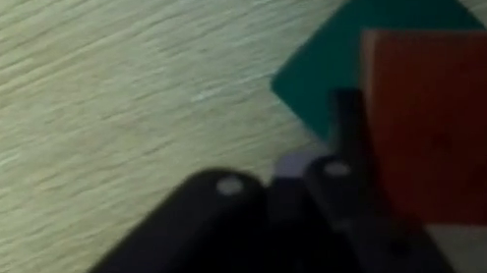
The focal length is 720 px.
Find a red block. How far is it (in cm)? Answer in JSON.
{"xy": [467, 124], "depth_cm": 14.6}
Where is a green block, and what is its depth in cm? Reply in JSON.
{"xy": [389, 5], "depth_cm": 18.7}
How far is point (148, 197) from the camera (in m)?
0.229
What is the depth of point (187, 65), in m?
0.228
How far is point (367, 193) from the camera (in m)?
0.119
